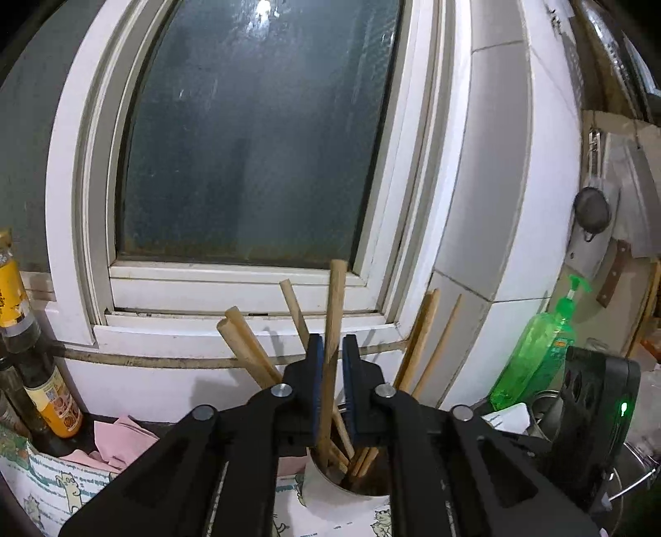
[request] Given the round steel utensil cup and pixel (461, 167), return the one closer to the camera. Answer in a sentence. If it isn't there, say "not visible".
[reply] That would be the round steel utensil cup.
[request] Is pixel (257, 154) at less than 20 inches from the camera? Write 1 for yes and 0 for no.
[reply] 1
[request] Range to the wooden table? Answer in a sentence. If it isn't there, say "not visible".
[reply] not visible
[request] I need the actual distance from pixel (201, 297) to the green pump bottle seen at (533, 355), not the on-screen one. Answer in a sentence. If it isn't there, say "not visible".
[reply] My estimate is 20.1 inches.
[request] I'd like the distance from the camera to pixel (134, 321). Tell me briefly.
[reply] 8.6 inches or so.
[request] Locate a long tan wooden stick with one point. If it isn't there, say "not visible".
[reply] (333, 330)
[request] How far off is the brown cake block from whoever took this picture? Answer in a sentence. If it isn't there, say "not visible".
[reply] not visible
